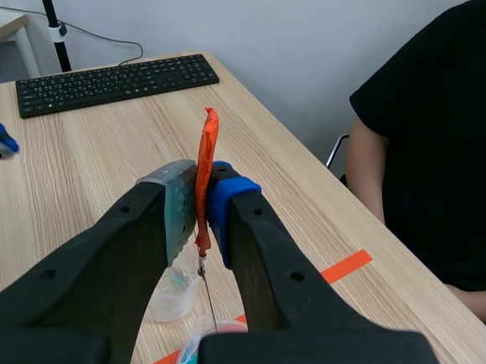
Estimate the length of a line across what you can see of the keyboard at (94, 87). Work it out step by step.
True size: about 41.3 cm
Opposite edges: (18, 100), (212, 69)
Size in the image = sqrt((212 - 18)^2 + (100 - 69)^2) = 196 px
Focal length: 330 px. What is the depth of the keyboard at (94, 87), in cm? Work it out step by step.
Distance = focal length * true size / size in the image = 330 * 41.3 / 196 = 69.5 cm
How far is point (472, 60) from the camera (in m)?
0.509
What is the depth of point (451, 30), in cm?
52.9
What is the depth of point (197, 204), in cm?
12.4
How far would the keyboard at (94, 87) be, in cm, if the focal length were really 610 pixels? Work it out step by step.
Distance = focal length * true size / size in the image = 610 * 41.3 / 196 = 128.5 cm
